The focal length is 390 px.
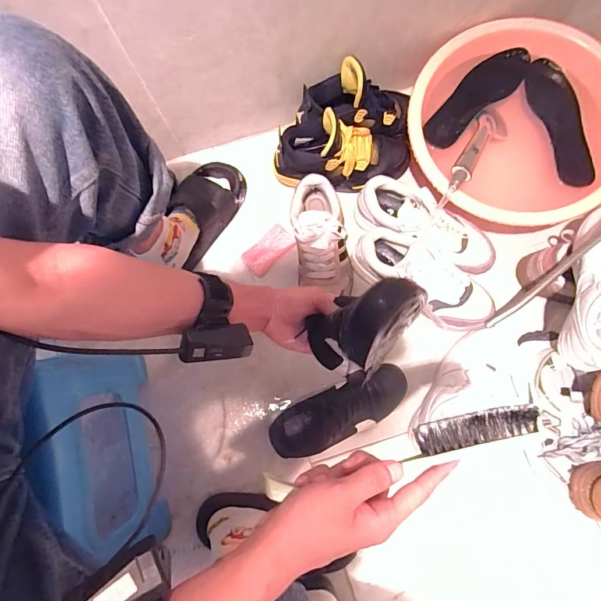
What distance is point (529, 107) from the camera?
2.378 feet

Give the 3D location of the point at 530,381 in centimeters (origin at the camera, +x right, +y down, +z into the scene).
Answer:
(39.9, 14.0, 68.3)

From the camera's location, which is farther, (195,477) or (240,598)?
(195,477)

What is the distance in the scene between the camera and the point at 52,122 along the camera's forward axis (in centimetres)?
31.7

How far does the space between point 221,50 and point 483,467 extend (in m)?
1.007

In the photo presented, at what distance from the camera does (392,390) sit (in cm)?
70.0

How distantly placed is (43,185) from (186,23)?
34.9 cm

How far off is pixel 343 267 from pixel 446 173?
235mm

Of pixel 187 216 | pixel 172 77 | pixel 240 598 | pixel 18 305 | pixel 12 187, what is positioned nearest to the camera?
pixel 240 598

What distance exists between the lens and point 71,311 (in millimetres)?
320

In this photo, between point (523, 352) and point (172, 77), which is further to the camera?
point (523, 352)

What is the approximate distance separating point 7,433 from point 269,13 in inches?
24.48

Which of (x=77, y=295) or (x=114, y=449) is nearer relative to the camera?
(x=77, y=295)

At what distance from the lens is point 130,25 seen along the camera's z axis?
0.520m

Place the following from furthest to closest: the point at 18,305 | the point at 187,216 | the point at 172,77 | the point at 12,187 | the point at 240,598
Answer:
the point at 187,216
the point at 172,77
the point at 12,187
the point at 18,305
the point at 240,598

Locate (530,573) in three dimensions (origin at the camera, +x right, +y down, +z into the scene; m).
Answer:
(0.487, 0.578, 0.834)

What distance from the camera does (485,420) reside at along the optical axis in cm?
31.9

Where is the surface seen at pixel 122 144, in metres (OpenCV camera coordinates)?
(-0.189, -0.166, 0.418)

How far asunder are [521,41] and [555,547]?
998 millimetres

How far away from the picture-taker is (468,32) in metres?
0.694

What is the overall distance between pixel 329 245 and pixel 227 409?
0.354 m

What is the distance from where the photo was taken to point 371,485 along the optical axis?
294mm

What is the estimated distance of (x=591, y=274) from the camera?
0.588 meters
